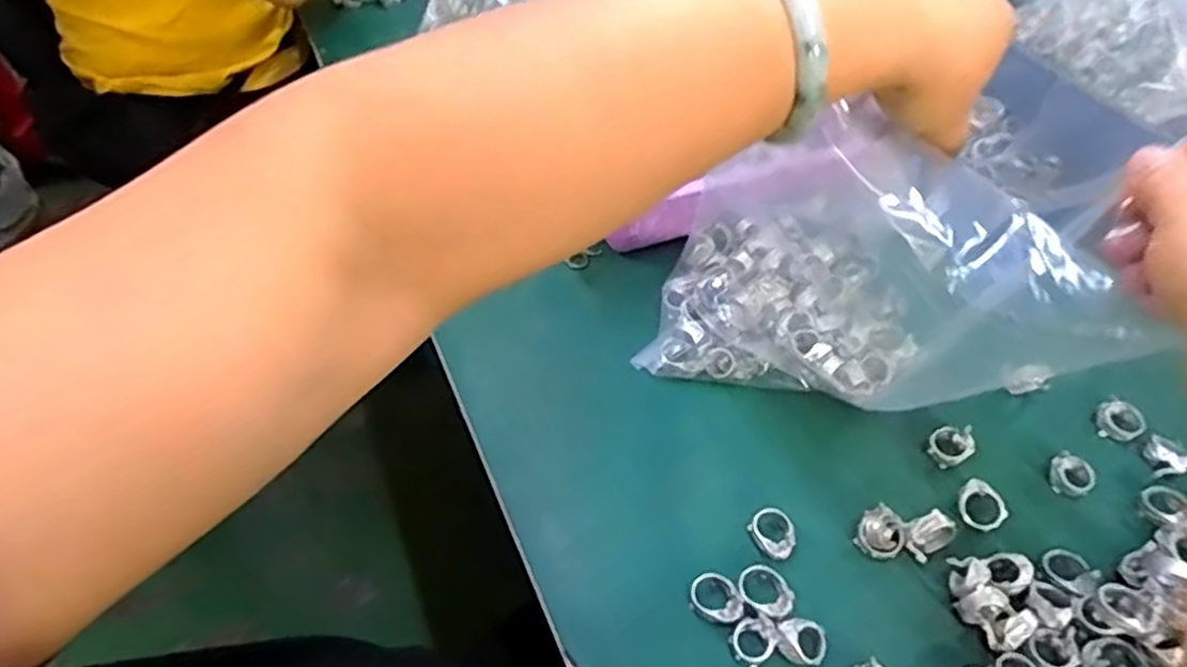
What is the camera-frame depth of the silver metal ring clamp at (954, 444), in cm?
48.4
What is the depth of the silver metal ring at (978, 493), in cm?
45.3
